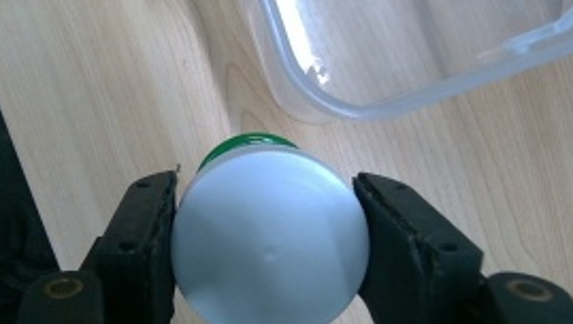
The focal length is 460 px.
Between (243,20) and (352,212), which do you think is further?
(243,20)

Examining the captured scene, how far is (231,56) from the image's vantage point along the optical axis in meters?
0.268

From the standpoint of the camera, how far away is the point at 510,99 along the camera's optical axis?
0.289 m

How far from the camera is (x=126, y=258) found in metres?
0.068

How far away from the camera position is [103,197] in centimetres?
25.9

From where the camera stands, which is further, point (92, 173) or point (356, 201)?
point (92, 173)

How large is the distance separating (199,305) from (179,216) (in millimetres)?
18

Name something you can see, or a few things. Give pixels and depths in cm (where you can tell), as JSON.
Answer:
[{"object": "clear box", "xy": [371, 28]}, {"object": "small white bottle", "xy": [269, 244], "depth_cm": 8.7}]

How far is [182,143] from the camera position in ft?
0.868

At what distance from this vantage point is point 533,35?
0.291 metres

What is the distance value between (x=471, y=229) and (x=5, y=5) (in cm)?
30.2

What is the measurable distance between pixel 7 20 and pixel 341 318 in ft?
0.859

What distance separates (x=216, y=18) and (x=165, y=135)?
0.074m

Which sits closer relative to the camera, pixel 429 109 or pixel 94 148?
pixel 94 148

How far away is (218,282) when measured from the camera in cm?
8.7

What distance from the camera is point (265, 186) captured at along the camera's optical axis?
87 mm

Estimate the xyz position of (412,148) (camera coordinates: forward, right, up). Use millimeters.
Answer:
(281, 72, 8)

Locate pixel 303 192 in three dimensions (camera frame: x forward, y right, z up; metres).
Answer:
(0.088, 0.003, -0.006)
